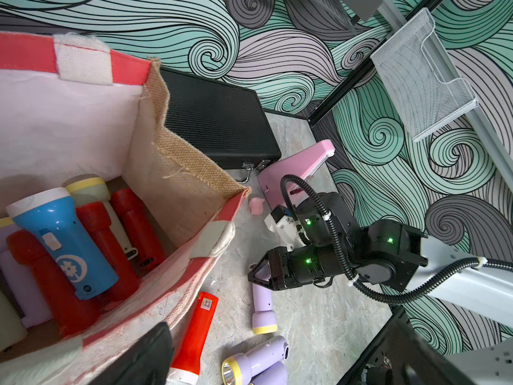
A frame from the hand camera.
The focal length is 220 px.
Which image half, right or left, should the arm drop a lid in so it is on the other side from the red flashlight at 75,313? Format: JSON
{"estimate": "right"}
If the camera image is displayed rotated a half-turn, which side, left or right, would the lilac flashlight at 244,366 be on relative to the red flashlight at 75,313? Format: JSON
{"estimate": "left"}
If a tool sits on the left side of the lilac flashlight at 244,366 in the camera's view and pushes it sideways, will the lilac flashlight at 244,366 move away from the gripper? Format: JSON
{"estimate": "no"}
